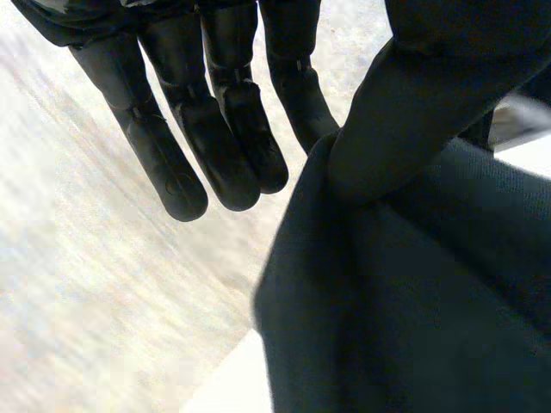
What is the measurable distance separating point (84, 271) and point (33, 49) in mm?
408

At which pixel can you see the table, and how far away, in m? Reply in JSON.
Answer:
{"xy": [219, 391], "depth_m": 0.524}

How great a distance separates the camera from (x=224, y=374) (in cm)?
55.9

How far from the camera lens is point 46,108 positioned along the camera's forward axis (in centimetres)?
59.5

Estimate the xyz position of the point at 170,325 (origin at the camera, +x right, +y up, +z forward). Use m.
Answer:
(-0.199, -0.220, 0.635)

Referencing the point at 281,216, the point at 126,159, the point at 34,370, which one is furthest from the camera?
the point at 281,216

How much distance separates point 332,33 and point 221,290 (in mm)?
739

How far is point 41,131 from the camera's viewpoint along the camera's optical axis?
1.923 feet

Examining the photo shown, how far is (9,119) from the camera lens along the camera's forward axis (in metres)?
0.57

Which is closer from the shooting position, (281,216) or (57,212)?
(57,212)

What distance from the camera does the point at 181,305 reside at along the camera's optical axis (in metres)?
0.65

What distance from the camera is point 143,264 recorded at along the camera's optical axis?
0.63 meters

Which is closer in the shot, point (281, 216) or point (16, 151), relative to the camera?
point (16, 151)

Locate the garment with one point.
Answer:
[414, 301]

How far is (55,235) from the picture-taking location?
573 mm

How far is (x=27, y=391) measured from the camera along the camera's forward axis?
20.74 inches

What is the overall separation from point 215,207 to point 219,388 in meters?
0.34

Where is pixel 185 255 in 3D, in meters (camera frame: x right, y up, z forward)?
(-0.179, -0.092, 0.665)

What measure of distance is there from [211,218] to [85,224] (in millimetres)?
229
